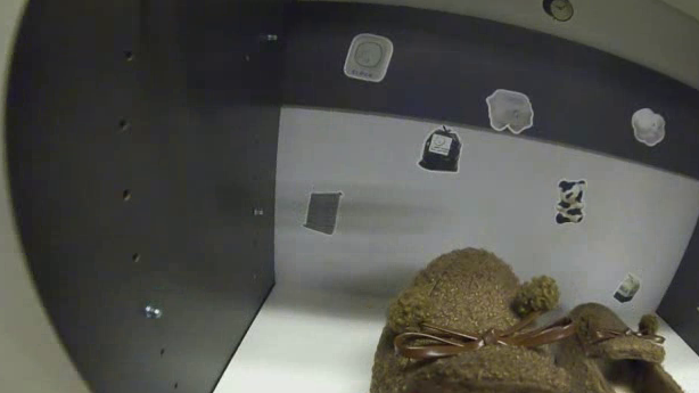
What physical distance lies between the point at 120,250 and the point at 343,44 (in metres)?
0.25

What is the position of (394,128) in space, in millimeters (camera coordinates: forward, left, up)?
(309, -38, 68)

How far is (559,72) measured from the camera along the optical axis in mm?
268

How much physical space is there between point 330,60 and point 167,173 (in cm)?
19.1

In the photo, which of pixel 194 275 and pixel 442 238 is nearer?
pixel 194 275

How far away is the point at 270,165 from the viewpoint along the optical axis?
31.6cm

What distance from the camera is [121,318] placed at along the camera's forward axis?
0.422ft

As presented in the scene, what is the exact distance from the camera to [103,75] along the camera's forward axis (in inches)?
4.09

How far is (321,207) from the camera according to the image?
1.134 ft

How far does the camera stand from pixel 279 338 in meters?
0.29

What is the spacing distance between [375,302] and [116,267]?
28.7 cm

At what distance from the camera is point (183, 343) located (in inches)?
7.23

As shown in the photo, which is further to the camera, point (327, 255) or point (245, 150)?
point (327, 255)

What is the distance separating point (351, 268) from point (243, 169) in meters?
0.17

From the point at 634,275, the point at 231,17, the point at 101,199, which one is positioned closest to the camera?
the point at 101,199

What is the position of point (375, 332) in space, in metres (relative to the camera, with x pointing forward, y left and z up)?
(0.315, -0.022, -0.142)

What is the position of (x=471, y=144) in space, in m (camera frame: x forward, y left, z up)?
(0.305, -0.106, 0.054)

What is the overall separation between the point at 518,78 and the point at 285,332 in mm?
327

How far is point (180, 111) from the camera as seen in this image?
0.537 feet

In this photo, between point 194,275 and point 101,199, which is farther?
point 194,275

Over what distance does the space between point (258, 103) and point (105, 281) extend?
0.620 ft

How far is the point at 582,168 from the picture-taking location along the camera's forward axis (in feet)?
0.97

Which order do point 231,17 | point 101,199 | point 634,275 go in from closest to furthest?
point 101,199 < point 231,17 < point 634,275
